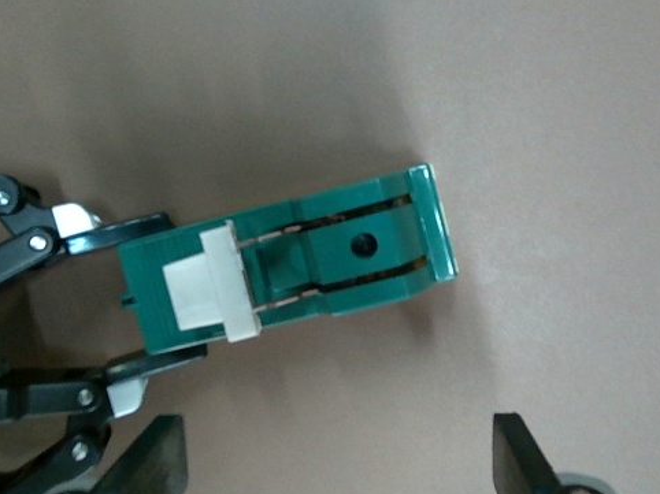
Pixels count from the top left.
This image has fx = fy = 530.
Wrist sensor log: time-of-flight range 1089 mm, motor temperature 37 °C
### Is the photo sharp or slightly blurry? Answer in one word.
Blurry

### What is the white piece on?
The green object

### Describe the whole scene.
A long green object with a lighter piece attached and two slots along it sits between black jointed gripper fingers at the left. Behind it is a plain greyish-beige surface with soft shadows. More dark angular parts show along the bottom edge.

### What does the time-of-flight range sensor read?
The time-of-flight range sensor reads 1089 mm.

### quick check: the point at 186,429 or the point at pixel 307,268 closer to cam?
the point at pixel 307,268

